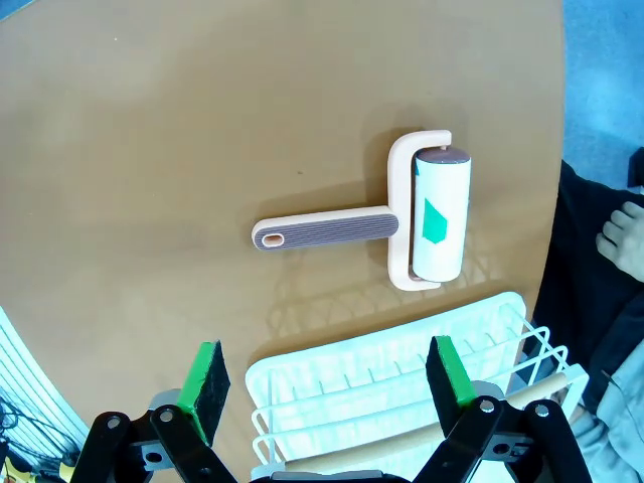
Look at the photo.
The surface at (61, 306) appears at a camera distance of 29.2 cm.
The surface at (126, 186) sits 25.4 cm from the camera.
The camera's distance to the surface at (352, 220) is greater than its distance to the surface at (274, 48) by 5.0 cm.
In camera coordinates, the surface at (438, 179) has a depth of 24.6 cm.
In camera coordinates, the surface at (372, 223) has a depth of 27.8 cm.
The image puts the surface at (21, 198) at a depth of 23.8 cm.
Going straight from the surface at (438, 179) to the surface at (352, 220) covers 7.1 cm.
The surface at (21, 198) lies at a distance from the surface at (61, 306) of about 11.4 cm.
